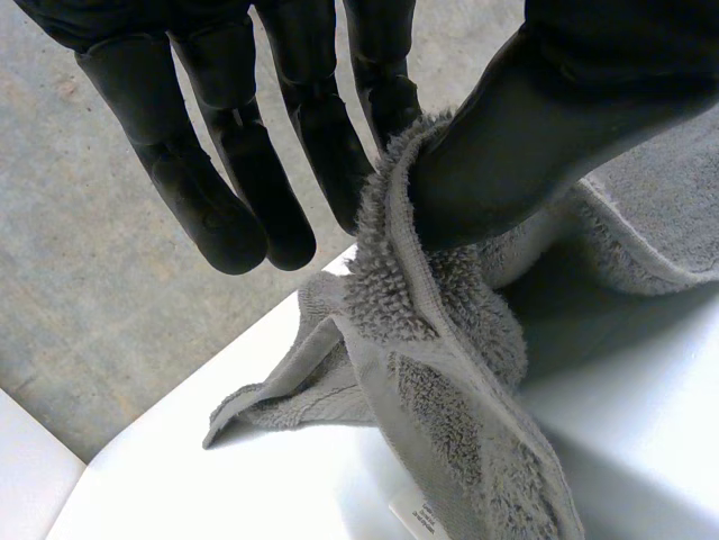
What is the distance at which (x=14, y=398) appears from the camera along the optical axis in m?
0.60

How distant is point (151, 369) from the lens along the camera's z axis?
25.46 inches

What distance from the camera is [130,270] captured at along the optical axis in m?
0.63

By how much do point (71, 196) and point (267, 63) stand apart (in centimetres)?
33.6

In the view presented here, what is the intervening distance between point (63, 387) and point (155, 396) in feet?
0.40

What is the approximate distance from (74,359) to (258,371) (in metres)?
0.33

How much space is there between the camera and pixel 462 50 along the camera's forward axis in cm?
75.2

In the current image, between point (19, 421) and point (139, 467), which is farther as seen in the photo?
point (19, 421)

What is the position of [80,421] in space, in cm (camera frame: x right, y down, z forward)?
(-40.0, 21.1, 62.4)

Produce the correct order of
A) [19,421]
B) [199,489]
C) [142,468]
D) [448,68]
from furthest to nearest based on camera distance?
[448,68] → [19,421] → [142,468] → [199,489]

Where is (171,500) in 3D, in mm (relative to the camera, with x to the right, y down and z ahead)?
(-148, 177, 342)

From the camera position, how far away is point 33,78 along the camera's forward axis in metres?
0.57

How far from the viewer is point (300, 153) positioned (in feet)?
2.25

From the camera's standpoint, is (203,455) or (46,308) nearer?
(203,455)

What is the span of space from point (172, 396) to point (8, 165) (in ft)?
1.22

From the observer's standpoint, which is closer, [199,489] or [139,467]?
[199,489]

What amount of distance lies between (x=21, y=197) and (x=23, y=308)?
149 mm

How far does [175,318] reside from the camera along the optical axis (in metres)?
0.65

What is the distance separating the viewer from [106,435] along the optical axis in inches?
25.01

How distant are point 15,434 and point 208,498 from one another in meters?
0.40

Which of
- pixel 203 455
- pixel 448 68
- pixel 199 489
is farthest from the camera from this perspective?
pixel 448 68

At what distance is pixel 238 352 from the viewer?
0.59 m

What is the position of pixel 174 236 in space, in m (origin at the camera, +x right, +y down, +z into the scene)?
(-0.271, -0.054, 0.640)
